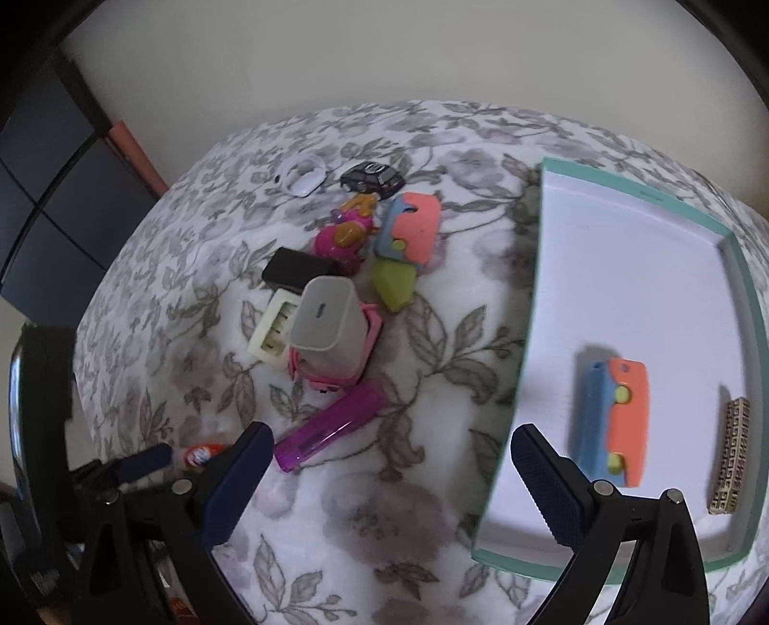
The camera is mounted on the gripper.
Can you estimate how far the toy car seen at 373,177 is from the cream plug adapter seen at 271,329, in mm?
Approx. 164 mm
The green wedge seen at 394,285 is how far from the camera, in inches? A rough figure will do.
Approx. 8 in
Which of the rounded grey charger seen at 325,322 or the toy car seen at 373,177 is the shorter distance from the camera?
The rounded grey charger
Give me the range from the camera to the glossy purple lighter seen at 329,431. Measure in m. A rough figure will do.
Approx. 0.16 m
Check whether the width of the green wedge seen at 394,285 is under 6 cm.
Yes
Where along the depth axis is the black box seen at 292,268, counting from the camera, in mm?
Approx. 188 mm
